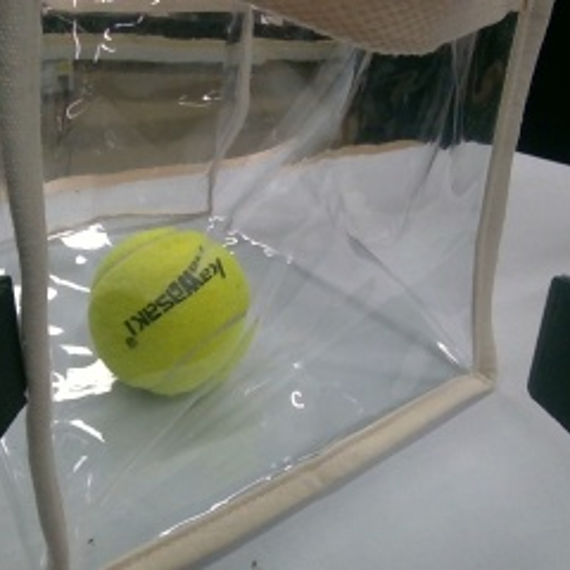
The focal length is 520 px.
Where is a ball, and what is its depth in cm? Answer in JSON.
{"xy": [172, 312], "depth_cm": 18.7}
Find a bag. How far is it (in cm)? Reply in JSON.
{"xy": [383, 238], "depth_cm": 39.6}
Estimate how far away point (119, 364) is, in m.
0.197
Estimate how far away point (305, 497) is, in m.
0.178
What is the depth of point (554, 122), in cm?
81.7
